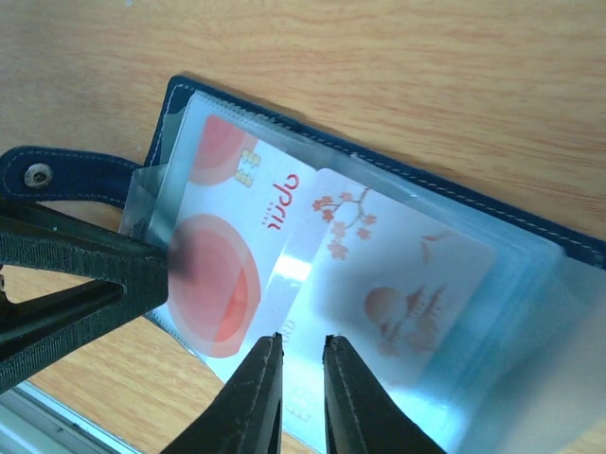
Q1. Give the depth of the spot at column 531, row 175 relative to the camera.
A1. 10.8 centimetres.

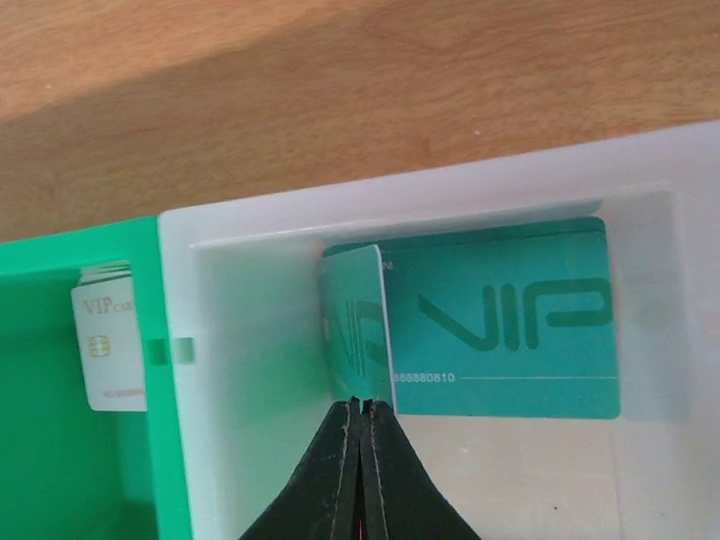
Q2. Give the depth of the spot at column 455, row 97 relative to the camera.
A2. 16.1 centimetres.

